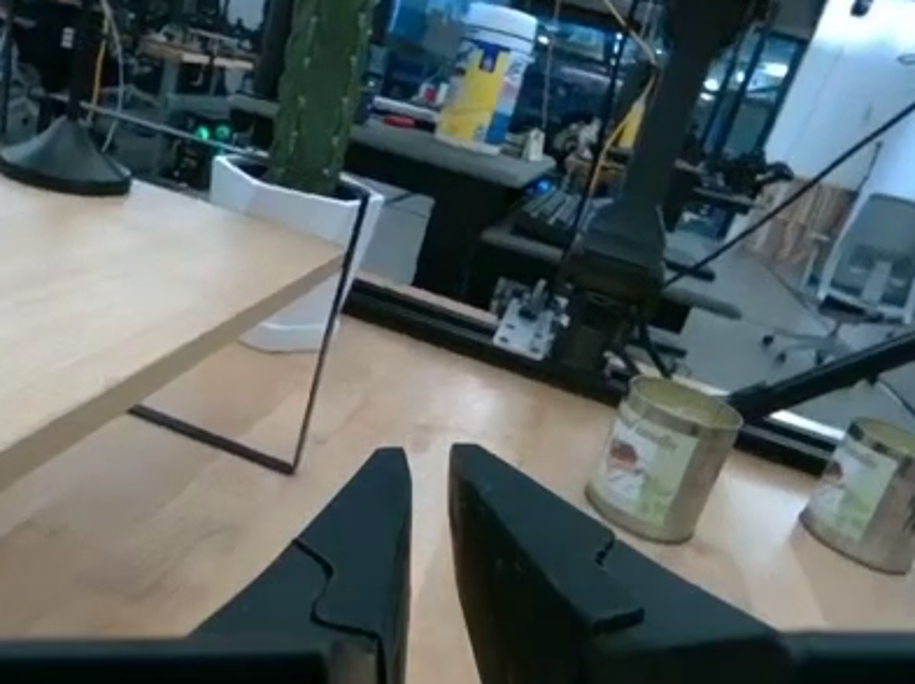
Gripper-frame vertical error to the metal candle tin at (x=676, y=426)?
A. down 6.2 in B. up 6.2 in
A
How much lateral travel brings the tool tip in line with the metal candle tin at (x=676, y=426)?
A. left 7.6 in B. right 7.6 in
B
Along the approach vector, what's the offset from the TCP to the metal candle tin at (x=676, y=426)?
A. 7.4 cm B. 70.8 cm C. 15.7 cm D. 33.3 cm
D
